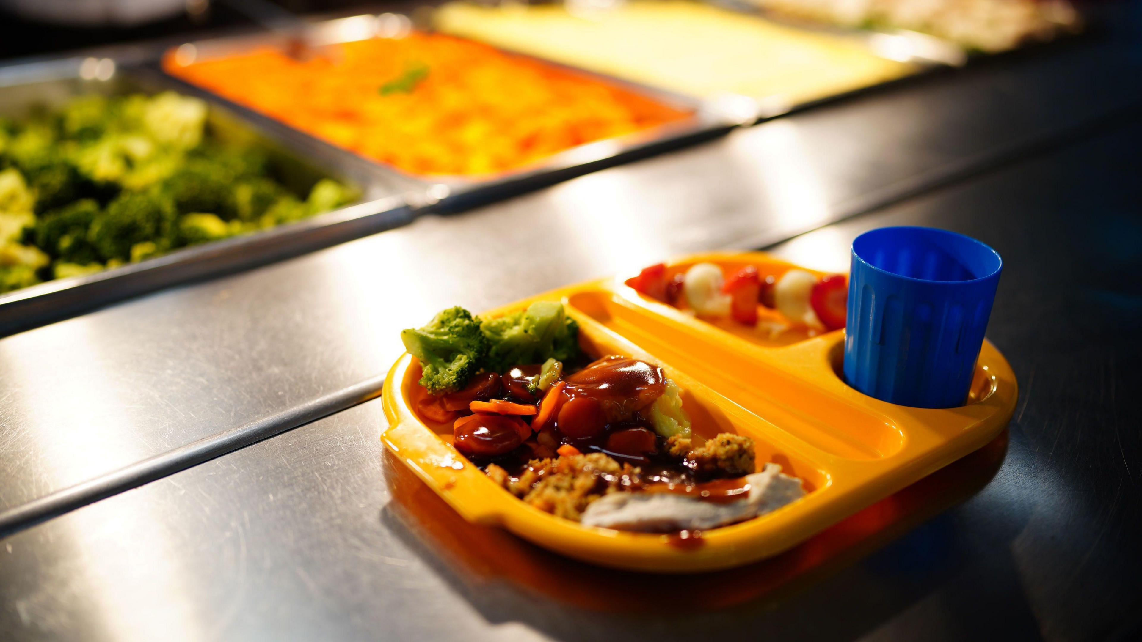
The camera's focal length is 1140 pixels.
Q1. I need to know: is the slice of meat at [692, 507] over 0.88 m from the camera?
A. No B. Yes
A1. A

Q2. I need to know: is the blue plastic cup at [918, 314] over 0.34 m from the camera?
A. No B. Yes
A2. B

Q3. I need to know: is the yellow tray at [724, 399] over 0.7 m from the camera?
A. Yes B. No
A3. B

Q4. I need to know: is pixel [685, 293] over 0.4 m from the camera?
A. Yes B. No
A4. A

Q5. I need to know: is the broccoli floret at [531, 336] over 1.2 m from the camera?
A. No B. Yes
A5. A

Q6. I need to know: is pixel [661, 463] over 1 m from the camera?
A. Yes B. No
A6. B

